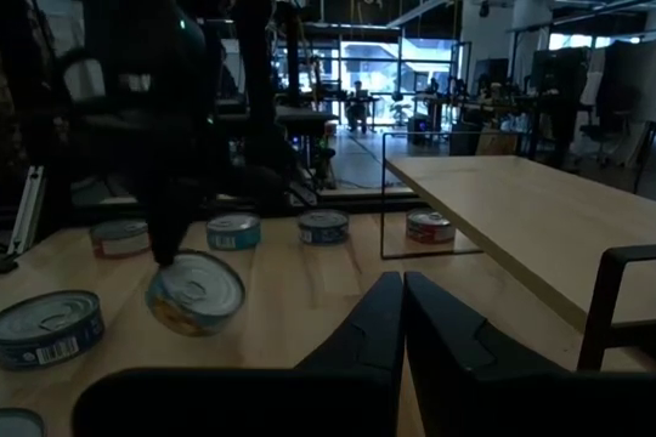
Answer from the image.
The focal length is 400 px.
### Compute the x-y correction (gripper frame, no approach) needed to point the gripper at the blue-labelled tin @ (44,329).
It's 29.7 centimeters left and 15.6 centimeters down.

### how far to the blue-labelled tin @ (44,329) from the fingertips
It measures 38.7 centimeters.

